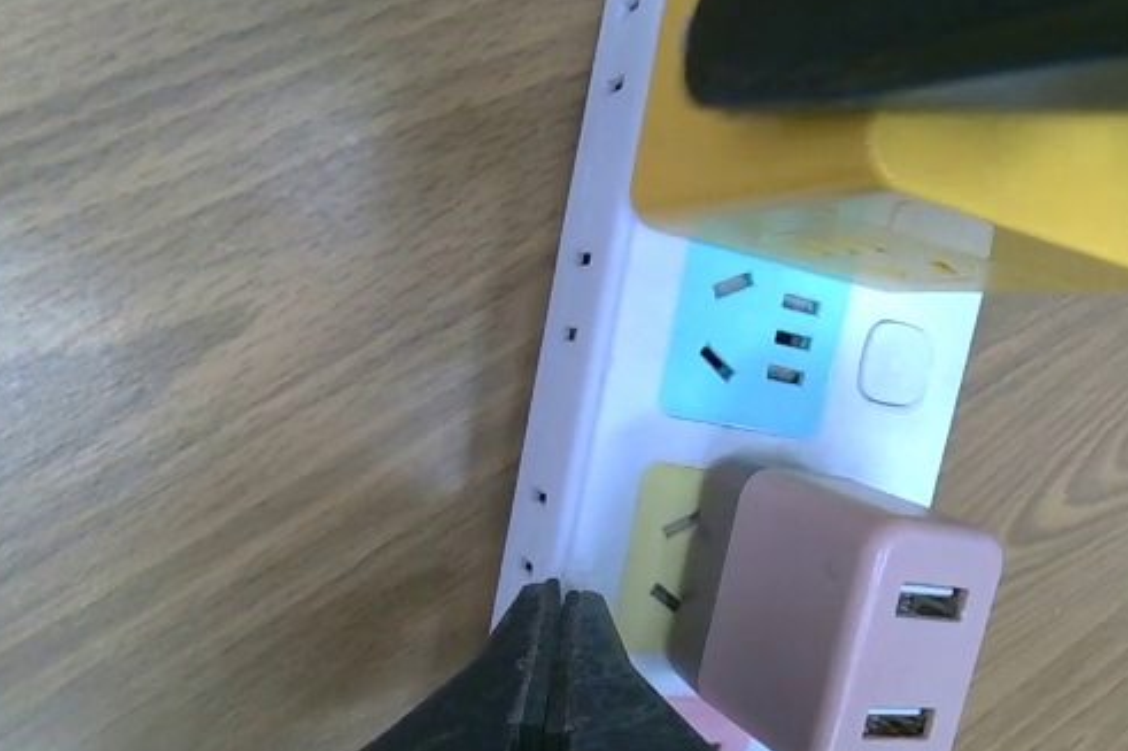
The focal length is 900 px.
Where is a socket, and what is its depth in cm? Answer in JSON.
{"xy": [759, 322], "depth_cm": 14.4}
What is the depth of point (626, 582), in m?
0.147
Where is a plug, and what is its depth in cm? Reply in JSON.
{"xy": [830, 621], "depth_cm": 12.0}
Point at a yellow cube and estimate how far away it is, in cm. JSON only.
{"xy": [901, 200], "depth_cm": 9.2}
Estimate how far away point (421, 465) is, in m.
0.167
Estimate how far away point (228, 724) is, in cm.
16.2
